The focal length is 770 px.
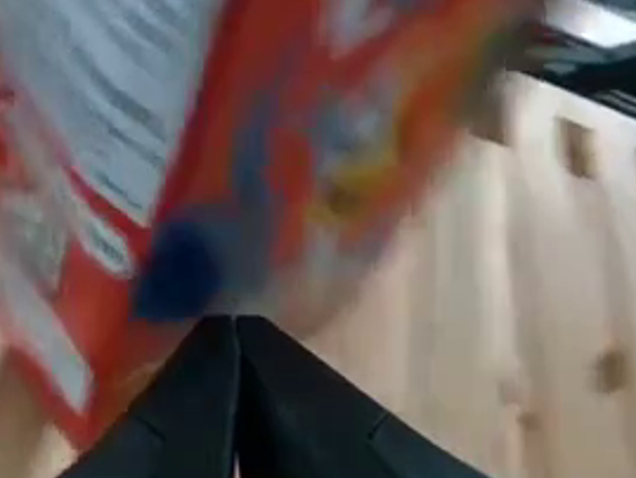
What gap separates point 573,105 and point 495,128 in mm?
39

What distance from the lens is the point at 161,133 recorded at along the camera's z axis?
8.3cm

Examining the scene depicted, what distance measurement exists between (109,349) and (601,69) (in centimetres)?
55.0

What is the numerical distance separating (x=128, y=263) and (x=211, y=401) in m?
0.027

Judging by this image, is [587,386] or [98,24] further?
[587,386]

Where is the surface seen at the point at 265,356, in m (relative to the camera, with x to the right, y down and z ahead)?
(-0.006, 0.014, 0.090)

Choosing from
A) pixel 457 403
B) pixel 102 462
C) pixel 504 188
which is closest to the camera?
pixel 102 462

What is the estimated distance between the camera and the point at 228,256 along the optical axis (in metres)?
0.104

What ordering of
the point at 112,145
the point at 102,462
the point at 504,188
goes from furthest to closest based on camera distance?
the point at 504,188 > the point at 112,145 > the point at 102,462

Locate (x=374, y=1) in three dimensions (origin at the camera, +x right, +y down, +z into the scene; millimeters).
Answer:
(6, -26, 85)

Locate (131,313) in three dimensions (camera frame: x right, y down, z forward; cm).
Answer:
(-2.5, 1.0, 10.1)

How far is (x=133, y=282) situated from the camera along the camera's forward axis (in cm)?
9.7

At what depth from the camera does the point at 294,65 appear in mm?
84

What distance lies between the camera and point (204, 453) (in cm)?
6.5

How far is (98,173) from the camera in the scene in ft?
0.297

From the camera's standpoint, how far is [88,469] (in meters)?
0.061

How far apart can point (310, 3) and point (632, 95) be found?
1.968 ft

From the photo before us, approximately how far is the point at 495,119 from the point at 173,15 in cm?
18.0

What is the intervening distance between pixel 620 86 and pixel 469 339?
0.467 metres

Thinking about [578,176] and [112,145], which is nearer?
[112,145]

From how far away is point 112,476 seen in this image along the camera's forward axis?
0.060 m

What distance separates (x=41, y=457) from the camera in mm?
122
